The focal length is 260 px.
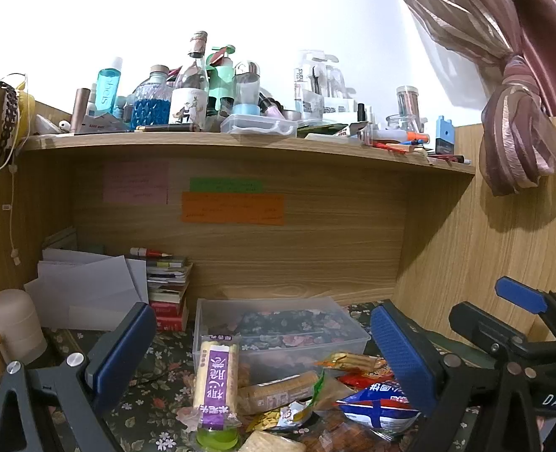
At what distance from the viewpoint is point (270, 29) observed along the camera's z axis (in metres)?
0.466

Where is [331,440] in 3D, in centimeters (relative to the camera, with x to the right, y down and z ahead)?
(5.6, 20.6, 18.2)

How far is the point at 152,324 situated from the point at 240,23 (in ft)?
2.019

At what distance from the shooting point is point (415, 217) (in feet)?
1.811

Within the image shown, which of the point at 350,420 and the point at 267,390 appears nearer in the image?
the point at 350,420

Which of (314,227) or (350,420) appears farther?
(314,227)

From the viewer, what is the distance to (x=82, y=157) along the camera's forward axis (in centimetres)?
38.3

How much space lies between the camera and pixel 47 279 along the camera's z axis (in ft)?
0.948

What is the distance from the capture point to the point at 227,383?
9.07 inches

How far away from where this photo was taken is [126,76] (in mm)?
417

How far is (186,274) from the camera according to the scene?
1.383ft

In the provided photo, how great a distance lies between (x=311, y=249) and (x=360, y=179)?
0.627 ft

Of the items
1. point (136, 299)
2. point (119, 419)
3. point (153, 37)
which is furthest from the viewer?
point (153, 37)

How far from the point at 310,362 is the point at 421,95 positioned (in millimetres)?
663

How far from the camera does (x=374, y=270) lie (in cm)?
60.2

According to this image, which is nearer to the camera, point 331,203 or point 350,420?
point 350,420

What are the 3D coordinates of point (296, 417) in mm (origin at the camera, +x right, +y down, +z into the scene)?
(23, 202, 218)

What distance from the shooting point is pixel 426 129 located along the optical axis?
44.2cm

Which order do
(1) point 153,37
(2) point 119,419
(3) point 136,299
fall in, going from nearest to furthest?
(2) point 119,419, (3) point 136,299, (1) point 153,37

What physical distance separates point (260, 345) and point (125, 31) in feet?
2.422

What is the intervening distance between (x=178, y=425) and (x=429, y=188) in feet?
2.029

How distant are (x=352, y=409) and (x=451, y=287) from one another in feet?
1.175

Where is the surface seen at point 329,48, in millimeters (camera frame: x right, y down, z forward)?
(127, -420, 500)
